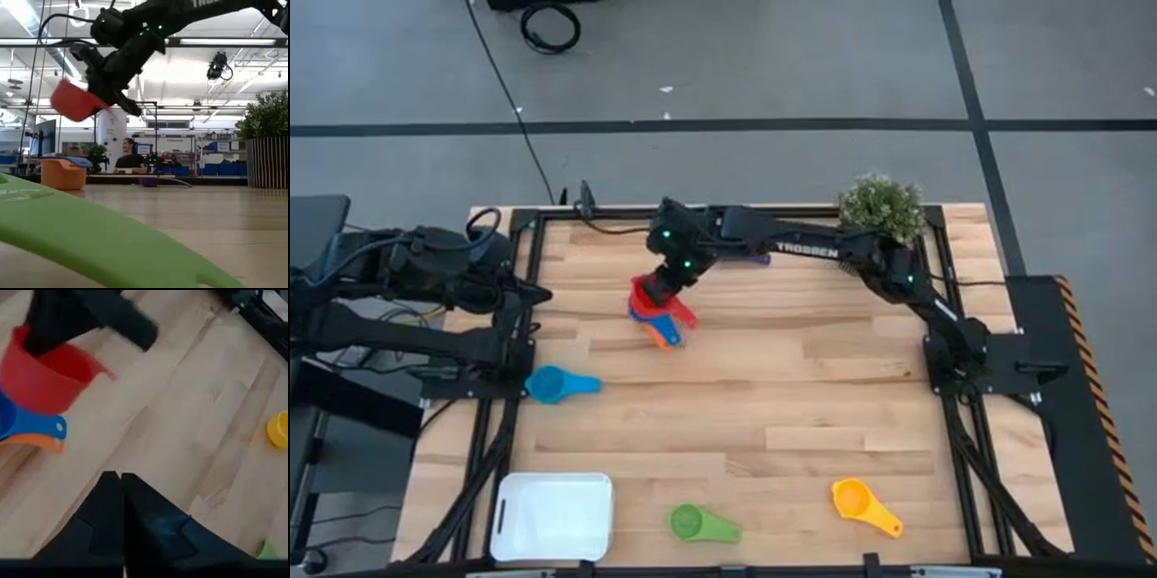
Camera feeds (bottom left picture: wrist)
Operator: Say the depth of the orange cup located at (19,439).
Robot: 37.2 cm.
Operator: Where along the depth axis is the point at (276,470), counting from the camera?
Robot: 66.6 cm.
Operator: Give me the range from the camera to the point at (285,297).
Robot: 280.9 cm.
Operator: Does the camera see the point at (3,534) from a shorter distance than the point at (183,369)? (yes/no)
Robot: Yes.
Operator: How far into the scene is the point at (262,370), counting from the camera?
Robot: 76.4 cm.
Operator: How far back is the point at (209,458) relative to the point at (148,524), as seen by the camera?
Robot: 51.6 cm.
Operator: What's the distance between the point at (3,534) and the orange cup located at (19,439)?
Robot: 10.6 cm.
